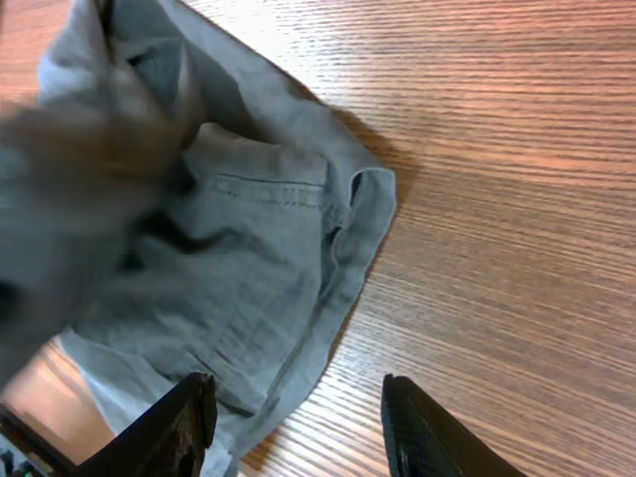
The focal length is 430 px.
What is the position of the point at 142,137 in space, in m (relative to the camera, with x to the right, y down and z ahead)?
(-0.104, -0.060, 0.250)

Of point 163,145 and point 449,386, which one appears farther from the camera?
point 163,145

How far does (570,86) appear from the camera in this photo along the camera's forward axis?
172 mm

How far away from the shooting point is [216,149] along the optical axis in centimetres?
25.4

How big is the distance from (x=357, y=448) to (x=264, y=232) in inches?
5.42

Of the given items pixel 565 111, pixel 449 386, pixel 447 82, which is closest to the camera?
pixel 565 111

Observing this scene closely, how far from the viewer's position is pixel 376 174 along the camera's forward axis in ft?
0.71

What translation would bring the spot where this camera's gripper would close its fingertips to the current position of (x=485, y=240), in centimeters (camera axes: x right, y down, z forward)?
(8.0, -3.4, 10.3)

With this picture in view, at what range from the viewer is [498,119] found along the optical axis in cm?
18.7

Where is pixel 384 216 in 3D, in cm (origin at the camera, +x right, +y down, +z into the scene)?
(3.3, -1.1, 21.9)

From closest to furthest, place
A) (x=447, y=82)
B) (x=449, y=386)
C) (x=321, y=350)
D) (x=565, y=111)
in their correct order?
(x=565, y=111) < (x=447, y=82) < (x=449, y=386) < (x=321, y=350)

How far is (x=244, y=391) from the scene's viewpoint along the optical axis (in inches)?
10.95

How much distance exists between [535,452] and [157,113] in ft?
0.89

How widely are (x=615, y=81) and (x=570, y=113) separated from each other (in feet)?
0.06

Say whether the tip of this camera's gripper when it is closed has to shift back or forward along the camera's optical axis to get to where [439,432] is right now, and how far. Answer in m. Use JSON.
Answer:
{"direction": "back", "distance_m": 0.028}

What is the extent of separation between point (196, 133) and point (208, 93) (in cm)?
2.5

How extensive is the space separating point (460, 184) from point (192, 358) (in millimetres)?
207

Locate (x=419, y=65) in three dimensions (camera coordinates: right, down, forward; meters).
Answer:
(0.047, -0.080, 0.200)

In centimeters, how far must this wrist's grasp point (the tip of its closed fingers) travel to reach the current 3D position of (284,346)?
16.8

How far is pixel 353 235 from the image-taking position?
0.752 feet

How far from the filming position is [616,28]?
0.16 m

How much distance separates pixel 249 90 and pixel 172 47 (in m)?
0.07

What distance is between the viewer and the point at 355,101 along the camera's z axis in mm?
219

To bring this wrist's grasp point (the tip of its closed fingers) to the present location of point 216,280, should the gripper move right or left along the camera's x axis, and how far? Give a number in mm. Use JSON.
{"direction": "left", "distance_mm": 61}

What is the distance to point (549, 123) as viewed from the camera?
17.8 cm

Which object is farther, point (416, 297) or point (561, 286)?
point (416, 297)

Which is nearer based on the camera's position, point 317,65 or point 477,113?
point 477,113
